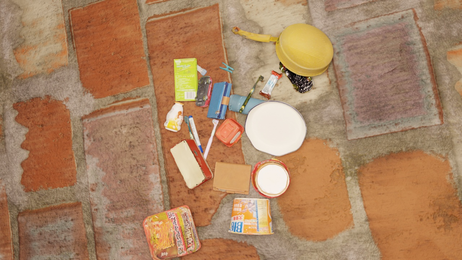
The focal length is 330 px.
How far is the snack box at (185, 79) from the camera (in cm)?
123.4
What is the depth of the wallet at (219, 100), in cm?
118.7
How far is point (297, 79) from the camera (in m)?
1.139
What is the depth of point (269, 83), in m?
1.168
